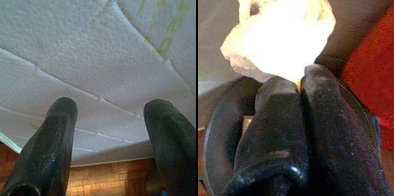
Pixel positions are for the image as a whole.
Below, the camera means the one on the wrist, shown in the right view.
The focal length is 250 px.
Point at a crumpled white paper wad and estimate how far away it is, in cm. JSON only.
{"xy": [278, 25], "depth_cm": 9.2}
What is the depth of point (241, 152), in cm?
6.1
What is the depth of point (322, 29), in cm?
10.2
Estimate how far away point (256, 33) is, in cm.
9.1
